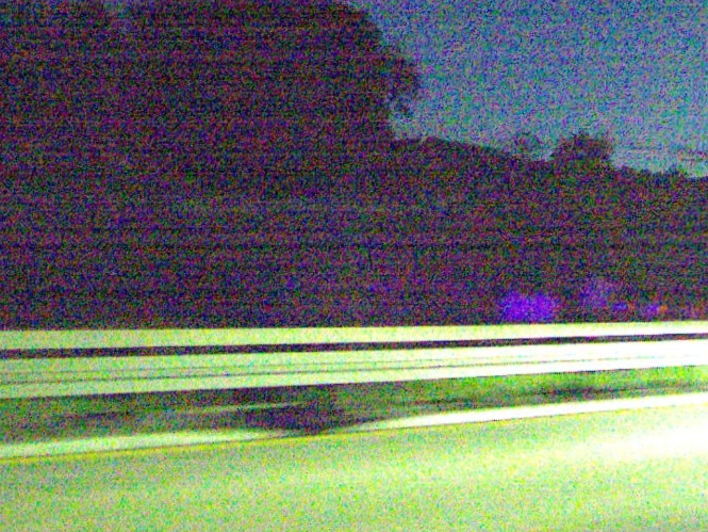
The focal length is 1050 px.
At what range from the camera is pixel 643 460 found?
913 cm

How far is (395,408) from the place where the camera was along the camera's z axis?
11.3 m

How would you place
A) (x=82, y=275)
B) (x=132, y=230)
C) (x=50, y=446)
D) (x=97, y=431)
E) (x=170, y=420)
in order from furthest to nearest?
1. (x=132, y=230)
2. (x=82, y=275)
3. (x=170, y=420)
4. (x=97, y=431)
5. (x=50, y=446)

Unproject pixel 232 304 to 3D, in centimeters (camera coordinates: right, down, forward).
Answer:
(-837, 249, 7071)

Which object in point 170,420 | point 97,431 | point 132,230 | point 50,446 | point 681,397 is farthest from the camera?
point 132,230

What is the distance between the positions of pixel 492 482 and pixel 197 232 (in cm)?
6983

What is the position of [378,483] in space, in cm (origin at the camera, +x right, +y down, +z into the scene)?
(16, 150, 760)

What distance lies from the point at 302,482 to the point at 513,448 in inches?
104

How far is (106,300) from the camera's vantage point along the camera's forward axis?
6402 cm

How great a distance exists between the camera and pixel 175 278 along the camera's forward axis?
69.9 meters

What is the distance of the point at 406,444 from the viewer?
9531 mm

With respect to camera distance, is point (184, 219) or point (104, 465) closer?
point (104, 465)

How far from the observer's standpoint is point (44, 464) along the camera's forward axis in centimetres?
774

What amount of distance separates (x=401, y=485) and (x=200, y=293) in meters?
63.2

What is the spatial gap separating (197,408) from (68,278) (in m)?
54.9

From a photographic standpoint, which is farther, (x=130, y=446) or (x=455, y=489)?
(x=130, y=446)

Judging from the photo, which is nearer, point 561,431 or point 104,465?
point 104,465

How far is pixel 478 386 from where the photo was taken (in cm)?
1304

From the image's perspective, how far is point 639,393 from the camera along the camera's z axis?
1341 centimetres

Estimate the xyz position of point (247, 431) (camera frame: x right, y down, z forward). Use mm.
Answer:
(-1017, 1484, 9750)

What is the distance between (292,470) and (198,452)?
102 cm

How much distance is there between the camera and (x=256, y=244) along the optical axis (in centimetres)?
7869

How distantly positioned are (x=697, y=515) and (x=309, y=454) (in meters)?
3.00
